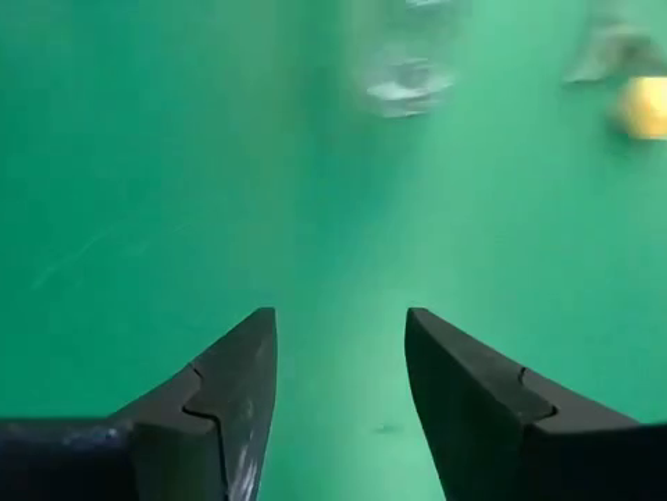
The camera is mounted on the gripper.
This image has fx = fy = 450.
The estimated depth of the spot at pixel (14, 199) from the camera is 29.3 cm.
The range from the camera to the spot at pixel (127, 213) is 29.5 cm.
The camera is separated from the spot at pixel (60, 384) by 23.7 cm.
The distance from the camera to the spot at pixel (375, 454) is 23.4 cm.
The depth of the spot at pixel (154, 376) is 24.4 cm.
The spot at pixel (93, 43) lies at roughly 37.5 cm from the camera.
